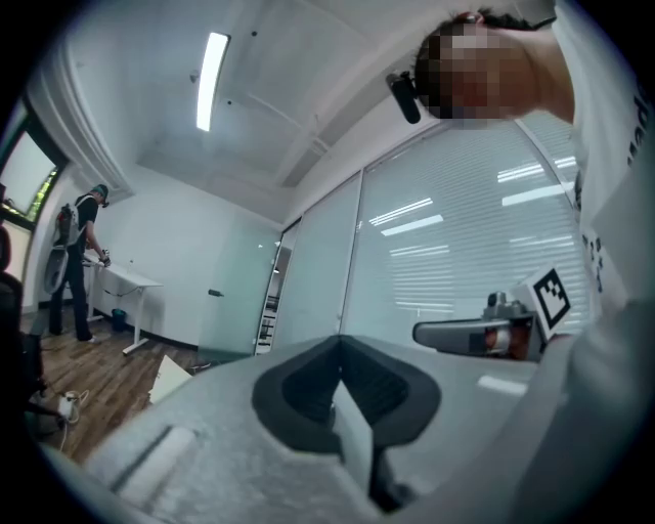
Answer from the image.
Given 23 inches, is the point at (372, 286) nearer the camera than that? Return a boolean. false
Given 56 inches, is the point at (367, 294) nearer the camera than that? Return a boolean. true
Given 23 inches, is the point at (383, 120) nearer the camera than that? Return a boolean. false
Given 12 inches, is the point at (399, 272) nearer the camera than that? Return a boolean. false
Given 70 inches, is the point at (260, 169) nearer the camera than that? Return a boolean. false
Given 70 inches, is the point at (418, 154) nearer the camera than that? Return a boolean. true
